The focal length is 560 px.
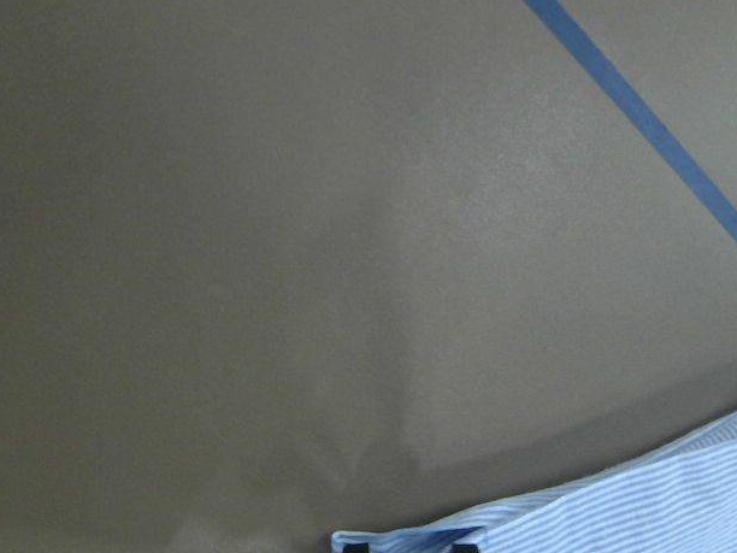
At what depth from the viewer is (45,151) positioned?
132 millimetres

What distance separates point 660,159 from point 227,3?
161 mm

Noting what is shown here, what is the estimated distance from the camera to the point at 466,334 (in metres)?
0.18

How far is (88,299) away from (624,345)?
0.18 metres

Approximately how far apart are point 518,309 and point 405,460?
0.06 meters

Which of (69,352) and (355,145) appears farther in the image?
(355,145)

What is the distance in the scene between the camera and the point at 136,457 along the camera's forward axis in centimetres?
14.1

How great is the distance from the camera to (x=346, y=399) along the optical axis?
0.16 m

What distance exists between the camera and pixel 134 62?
0.14 metres

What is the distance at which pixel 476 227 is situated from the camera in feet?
0.58

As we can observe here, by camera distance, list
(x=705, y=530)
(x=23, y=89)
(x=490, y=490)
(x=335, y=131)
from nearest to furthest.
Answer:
(x=23, y=89)
(x=335, y=131)
(x=490, y=490)
(x=705, y=530)

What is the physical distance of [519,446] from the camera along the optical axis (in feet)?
0.61

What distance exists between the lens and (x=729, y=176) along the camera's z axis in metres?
0.22

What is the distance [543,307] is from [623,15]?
0.11 metres

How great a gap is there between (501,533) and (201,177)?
136mm

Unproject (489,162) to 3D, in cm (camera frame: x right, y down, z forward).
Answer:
(3.9, -3.7, 17.9)

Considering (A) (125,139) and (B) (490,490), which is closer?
(A) (125,139)

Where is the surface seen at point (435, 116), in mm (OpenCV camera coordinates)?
(20, -49, 171)

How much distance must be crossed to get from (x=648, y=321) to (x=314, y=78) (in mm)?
149

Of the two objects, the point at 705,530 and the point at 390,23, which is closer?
the point at 390,23

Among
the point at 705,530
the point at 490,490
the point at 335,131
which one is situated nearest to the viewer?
the point at 335,131

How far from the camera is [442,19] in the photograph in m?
0.17

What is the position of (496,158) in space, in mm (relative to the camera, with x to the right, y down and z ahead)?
(41, -38, 180)
